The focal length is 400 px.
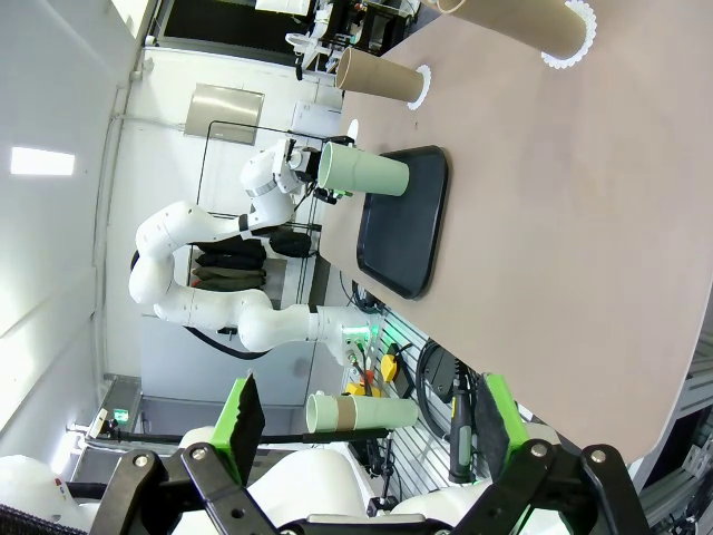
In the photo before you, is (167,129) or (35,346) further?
(167,129)

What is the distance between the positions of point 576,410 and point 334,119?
14.490ft

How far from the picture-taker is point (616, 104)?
0.311m

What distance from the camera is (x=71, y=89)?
101.68 inches

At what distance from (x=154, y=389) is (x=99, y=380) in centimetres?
79.9

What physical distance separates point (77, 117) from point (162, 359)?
2677 mm

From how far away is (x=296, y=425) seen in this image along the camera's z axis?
4758 millimetres

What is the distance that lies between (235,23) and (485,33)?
15.609 ft

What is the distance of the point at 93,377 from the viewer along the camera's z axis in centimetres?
381.4

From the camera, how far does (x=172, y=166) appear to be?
4.133 meters

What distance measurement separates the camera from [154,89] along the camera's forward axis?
3.884 m

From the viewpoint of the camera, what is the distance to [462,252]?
55.9 cm

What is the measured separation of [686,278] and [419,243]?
468 millimetres

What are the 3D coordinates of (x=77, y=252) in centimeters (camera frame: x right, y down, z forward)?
(-283.4, -25.8, 334.9)

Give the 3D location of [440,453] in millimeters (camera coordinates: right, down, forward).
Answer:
(179, 377, 794)

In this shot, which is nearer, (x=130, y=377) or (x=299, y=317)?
(x=299, y=317)

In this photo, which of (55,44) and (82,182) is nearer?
(55,44)

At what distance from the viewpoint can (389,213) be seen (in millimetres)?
814

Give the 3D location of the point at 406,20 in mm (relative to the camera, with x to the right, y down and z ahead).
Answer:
(405, -2147, 2846)

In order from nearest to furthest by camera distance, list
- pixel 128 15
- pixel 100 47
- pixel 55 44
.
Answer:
1. pixel 55 44
2. pixel 100 47
3. pixel 128 15

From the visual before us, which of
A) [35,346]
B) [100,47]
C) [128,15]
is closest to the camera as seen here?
[35,346]

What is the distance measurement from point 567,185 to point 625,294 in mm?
138

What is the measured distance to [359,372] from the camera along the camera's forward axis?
1.100 m
